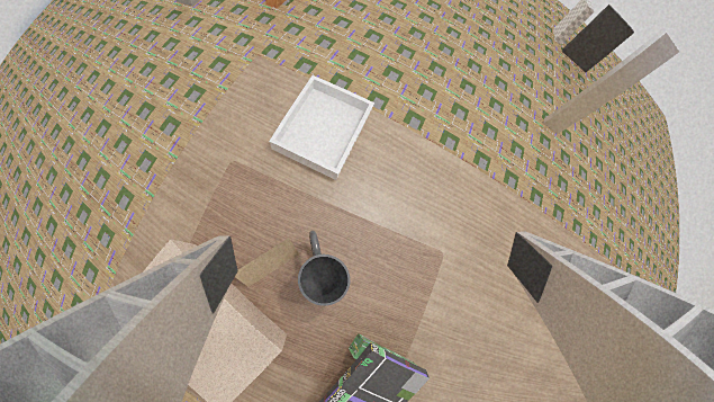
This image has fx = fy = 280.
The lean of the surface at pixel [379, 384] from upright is 73 degrees.
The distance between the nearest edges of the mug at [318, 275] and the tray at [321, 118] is 10.3 cm.
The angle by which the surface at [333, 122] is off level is 0 degrees.
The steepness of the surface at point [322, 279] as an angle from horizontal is 0 degrees.
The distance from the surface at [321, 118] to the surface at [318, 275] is 27.5 cm.
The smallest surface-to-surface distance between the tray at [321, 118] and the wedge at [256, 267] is 12.6 cm.
